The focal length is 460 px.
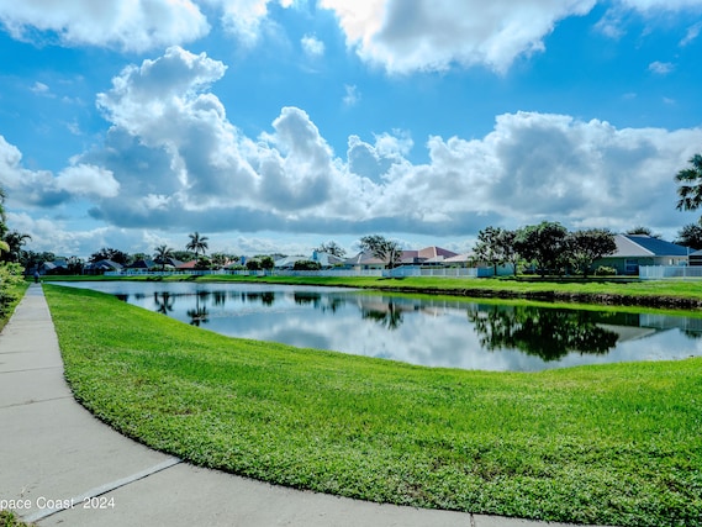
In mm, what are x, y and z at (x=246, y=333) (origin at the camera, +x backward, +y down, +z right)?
(-17356, 2691, -4012)

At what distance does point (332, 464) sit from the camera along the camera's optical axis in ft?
12.7

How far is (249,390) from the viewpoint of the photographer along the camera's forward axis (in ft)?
20.5

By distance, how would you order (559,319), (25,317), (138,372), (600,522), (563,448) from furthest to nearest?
(559,319), (25,317), (138,372), (563,448), (600,522)

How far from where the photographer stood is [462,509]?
131 inches

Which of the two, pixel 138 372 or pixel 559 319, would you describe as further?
pixel 559 319

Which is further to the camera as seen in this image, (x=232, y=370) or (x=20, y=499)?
(x=232, y=370)

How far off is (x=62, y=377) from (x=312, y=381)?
3.92 metres

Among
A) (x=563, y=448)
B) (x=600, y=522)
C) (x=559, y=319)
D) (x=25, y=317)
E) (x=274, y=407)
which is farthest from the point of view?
(x=559, y=319)

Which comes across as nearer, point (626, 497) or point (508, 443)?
point (626, 497)

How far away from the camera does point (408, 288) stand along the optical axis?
154 ft

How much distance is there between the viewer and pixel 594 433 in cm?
468

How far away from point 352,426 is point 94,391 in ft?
12.0

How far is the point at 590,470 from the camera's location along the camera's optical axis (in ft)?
12.7

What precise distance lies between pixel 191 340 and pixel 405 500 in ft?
32.5

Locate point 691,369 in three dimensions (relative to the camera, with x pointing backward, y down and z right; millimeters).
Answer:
(-8272, 1871, 5984)

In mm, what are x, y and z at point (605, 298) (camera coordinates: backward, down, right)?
(-30221, 2247, 16415)

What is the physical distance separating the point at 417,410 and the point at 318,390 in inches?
60.4

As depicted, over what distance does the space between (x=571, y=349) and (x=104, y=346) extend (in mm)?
13153

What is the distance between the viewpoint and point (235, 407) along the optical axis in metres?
5.40

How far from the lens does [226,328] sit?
18.8 m

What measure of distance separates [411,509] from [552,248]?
1959 inches

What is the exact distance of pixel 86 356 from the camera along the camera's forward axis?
8482mm
